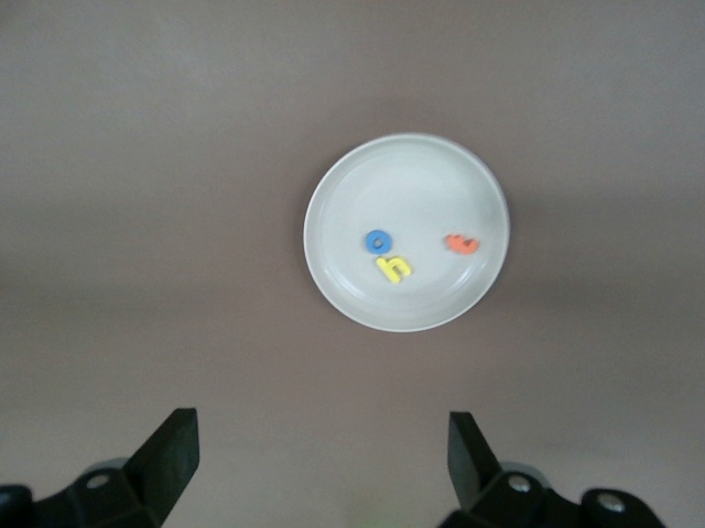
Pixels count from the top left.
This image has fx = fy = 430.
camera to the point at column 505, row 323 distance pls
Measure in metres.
Approximately 0.466 m.
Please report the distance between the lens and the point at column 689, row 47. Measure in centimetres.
37.5 cm.
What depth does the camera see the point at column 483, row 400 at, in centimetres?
Somewhere near 49.8 cm.
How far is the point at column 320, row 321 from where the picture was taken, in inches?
The camera is 18.7 in from the point at column 320, row 321.
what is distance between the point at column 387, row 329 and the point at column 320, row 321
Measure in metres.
Approximately 0.078 m.
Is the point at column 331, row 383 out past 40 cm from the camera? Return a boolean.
True
